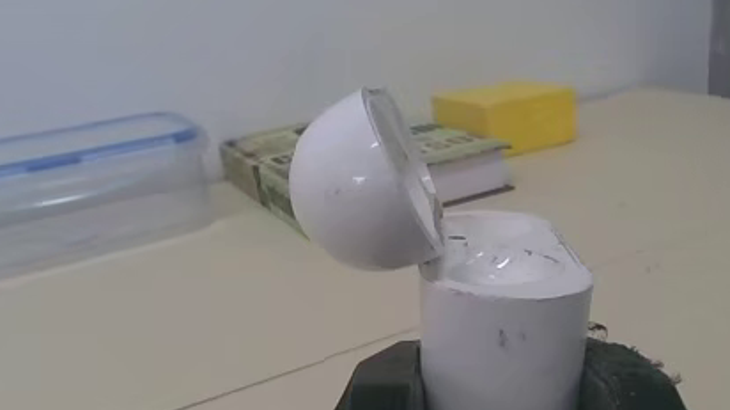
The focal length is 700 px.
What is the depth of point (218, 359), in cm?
32.3
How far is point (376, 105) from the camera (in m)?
0.078
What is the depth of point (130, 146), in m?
0.471
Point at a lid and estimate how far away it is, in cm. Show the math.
Pixel: (360, 189)
Opposite edges: (324, 112), (396, 266)
Size in pixels = sqrt((396 - 324)^2 + (266 - 112)^2) = 170 px
Real size: about 1.9 cm
Distance from the camera = focal length * real size / size in pixels = 700 * 1.9 / 170 = 7.8 cm
